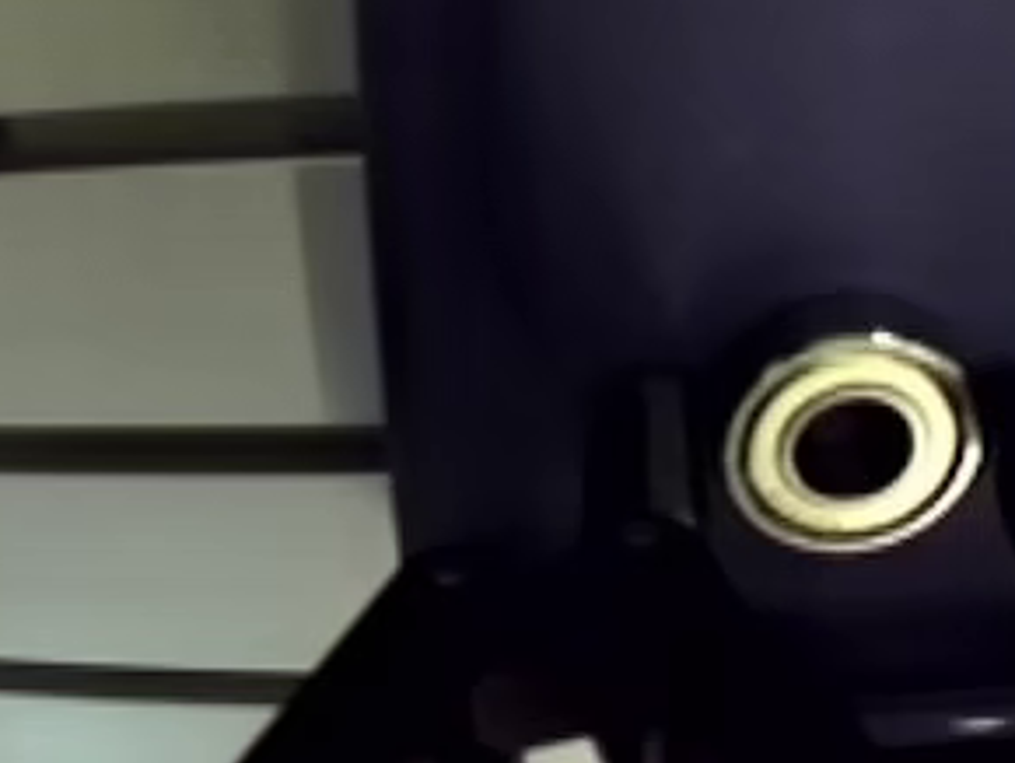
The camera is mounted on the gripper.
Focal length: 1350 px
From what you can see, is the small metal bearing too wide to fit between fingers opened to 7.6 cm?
no
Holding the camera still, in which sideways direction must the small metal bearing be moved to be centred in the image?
left
